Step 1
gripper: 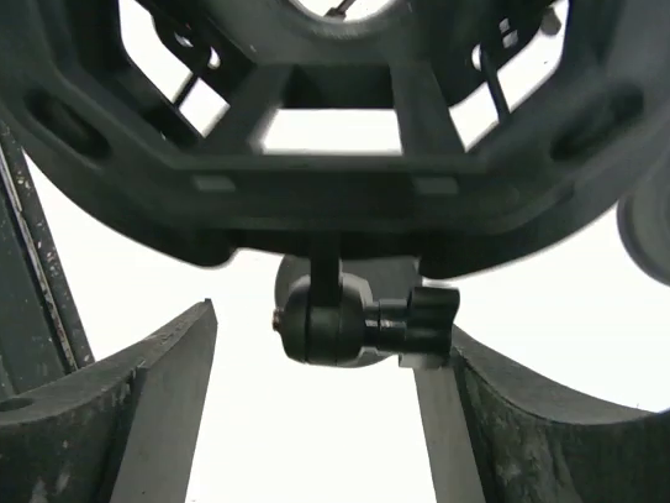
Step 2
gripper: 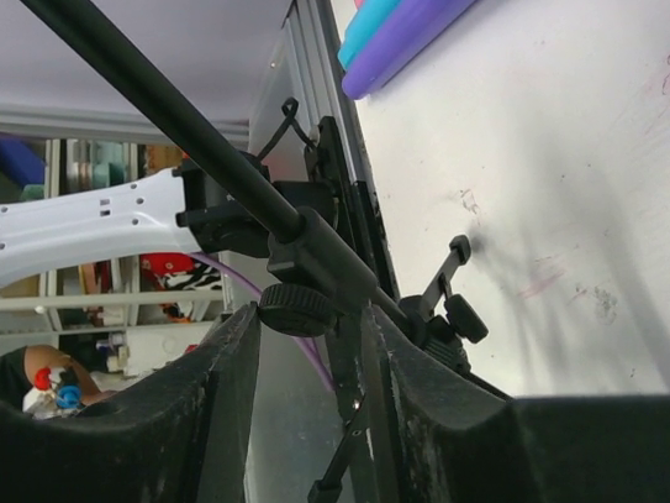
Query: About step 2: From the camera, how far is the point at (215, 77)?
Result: The picture puts the point at (215, 77) at a depth of 0.689 m.
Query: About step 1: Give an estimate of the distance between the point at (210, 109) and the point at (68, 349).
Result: Measured in 3D, the distance from the point at (210, 109) to the point at (68, 349) is 0.219 m.
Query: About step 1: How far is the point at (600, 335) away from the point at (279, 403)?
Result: distance from the point at (600, 335) to the point at (279, 403) is roughly 0.244 m
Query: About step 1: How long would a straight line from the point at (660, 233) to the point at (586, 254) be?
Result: Straight-line distance, the point at (660, 233) to the point at (586, 254): 0.050 m.
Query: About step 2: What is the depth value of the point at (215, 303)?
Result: The distance between the lens and the point at (215, 303) is 2.200 m.
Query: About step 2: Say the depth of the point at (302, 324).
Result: Measured from the camera, the point at (302, 324) is 0.144 m away.
